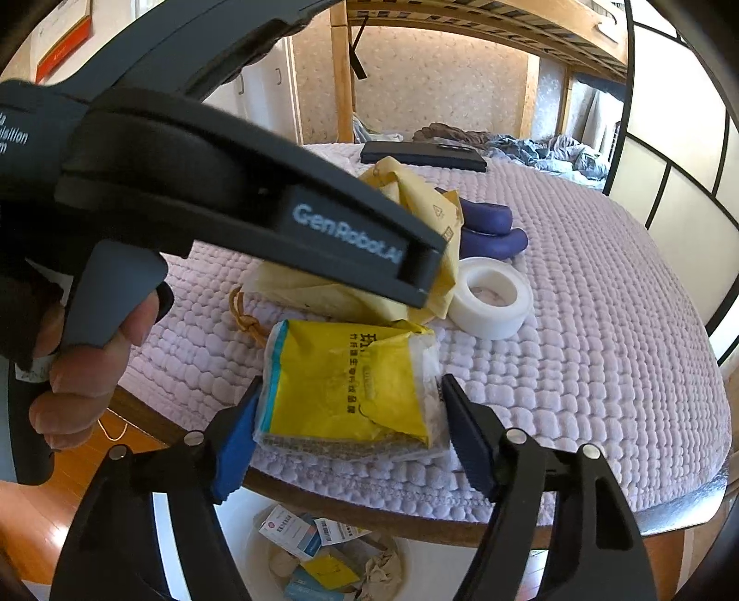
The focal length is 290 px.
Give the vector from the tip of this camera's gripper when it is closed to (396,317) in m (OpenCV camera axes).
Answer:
(0.018, -0.036, 0.003)

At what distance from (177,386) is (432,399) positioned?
5.23 inches

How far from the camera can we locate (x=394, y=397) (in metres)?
0.10

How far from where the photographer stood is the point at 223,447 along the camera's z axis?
0.237 feet

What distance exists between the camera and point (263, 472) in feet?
0.35

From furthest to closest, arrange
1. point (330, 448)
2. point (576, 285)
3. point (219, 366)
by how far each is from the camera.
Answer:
point (576, 285) > point (219, 366) > point (330, 448)

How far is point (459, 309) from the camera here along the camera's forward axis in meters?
0.15

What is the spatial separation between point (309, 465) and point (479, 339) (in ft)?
0.35

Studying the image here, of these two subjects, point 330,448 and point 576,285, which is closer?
point 330,448

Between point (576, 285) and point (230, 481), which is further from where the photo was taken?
point (576, 285)

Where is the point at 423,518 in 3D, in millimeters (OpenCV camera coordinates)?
(27, 81, 92)

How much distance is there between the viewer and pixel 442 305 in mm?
134

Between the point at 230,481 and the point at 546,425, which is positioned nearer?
the point at 230,481

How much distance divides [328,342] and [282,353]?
18 mm

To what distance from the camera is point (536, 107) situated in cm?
168.8

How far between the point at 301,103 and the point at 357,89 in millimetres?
495

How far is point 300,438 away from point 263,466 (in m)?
0.04

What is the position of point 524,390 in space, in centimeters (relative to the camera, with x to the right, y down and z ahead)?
(8.5, 3.7, 12.3)

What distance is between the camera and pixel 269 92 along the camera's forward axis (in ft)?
3.93

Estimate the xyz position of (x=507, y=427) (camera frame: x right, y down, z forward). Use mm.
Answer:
(70, 51, 112)

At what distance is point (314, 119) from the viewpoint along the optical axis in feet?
6.79

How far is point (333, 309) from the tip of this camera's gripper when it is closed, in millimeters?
43

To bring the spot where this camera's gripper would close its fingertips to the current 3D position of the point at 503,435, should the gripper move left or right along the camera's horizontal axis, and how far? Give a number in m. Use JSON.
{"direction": "right", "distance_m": 0.044}

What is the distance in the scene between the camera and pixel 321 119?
206.7 cm

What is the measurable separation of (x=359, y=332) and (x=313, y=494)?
0.232ft

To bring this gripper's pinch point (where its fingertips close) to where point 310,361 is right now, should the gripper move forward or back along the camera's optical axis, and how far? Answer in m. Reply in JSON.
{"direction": "back", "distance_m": 0.023}

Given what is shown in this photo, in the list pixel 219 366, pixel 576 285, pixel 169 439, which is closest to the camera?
pixel 169 439
